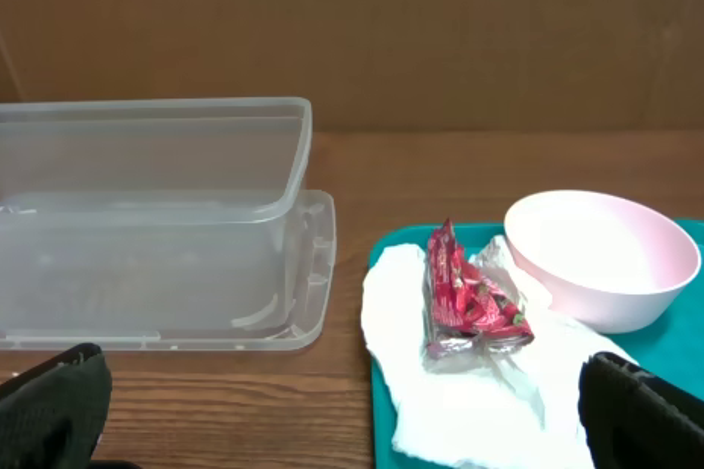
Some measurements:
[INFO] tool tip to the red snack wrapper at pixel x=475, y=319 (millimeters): 219
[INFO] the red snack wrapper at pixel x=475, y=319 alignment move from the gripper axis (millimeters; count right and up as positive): (77, -124)
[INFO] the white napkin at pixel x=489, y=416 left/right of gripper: right
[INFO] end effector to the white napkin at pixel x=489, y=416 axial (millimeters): 108
